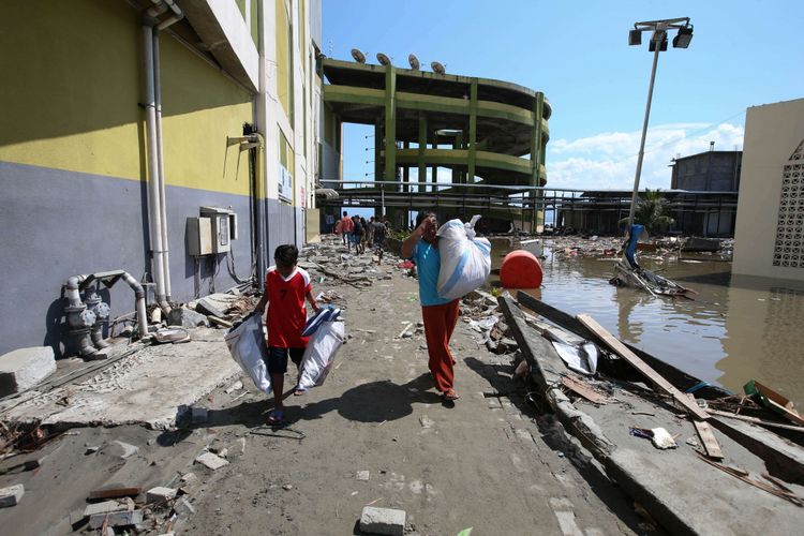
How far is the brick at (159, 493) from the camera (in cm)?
244.5
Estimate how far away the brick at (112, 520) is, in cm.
225.8
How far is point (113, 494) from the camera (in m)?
2.469
